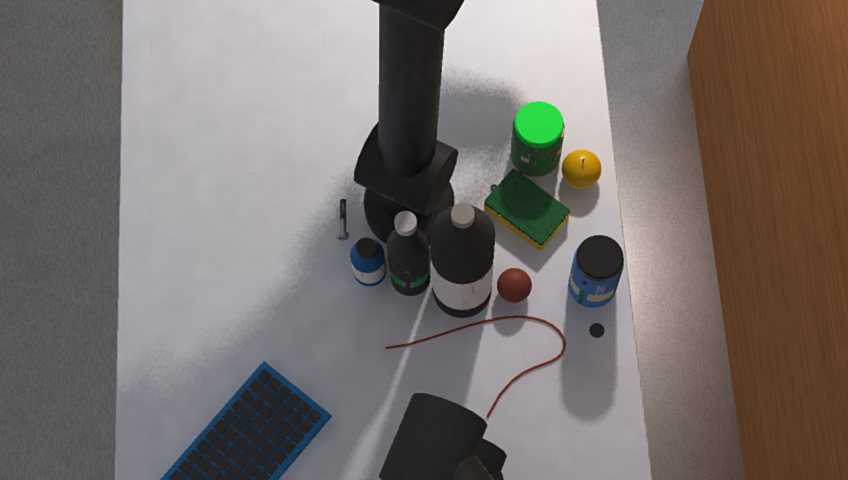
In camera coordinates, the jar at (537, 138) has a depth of 211cm.
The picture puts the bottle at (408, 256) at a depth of 201cm.
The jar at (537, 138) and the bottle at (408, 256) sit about 27cm from each other.
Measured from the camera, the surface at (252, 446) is 206cm away.
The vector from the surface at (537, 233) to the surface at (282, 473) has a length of 51cm.
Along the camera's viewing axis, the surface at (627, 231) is 312cm out.
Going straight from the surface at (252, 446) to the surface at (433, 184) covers 46cm.
